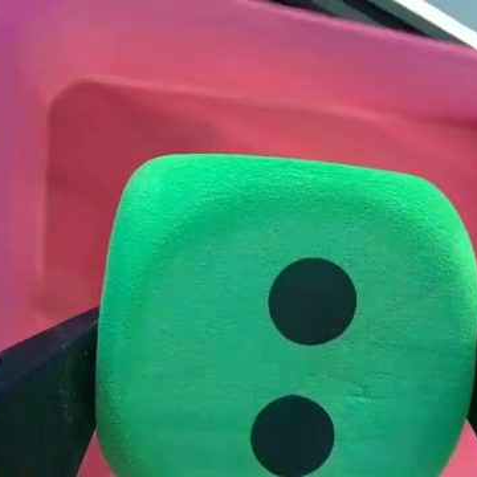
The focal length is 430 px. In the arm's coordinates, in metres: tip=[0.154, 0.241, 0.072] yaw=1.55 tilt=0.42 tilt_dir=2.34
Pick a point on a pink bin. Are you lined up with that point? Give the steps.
Pink bin: at (118, 84)
Going straight down, the gripper lands at: (280, 317)
Offset right in the picture ≈ -0.037 m
Offset up in the picture ≈ 0.080 m
Picture right, in the arm's axes = (cos(yaw), sin(yaw)) = (cos(1.55), sin(1.55)) = (0.021, 1.000)
Picture up, in the arm's axes = (-sin(yaw), cos(yaw)) = (-1.000, 0.021)
Move = offset right * picture right + offset up * picture up = -0.037 * (0.021, 1.000) + 0.080 * (-1.000, 0.021) = (-0.081, -0.035) m
Goal = tip + move = (0.154, 0.241) + (-0.081, -0.035) = (0.073, 0.206) m
Length of the move = sqrt((-0.081)^2 + (-0.035)^2) = 0.088 m
Lined up (within 0.02 m)? 0.088 >= 0.02, so no
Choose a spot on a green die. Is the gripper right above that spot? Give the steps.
Green die: at (288, 325)
Going straight down, the gripper lands at: (280, 317)
Offset right in the picture ≈ -0.008 m
Offset up in the picture ≈ 0.005 m
Picture right, in the arm's axes = (cos(yaw), sin(yaw)) = (cos(1.55), sin(1.55)) = (0.021, 1.000)
Picture up, in the arm's axes = (-sin(yaw), cos(yaw)) = (-1.000, 0.021)
Move = offset right * picture right + offset up * picture up = -0.008 * (0.021, 1.000) + 0.005 * (-1.000, 0.021) = (-0.005, -0.008) m
Goal = tip + move = (0.154, 0.241) + (-0.005, -0.008) = (0.149, 0.233) m
Length of the move = sqrt((-0.005)^2 + (-0.008)^2) = 0.009 m
Lined up (within 0.02 m)? 0.009 < 0.02, so yes
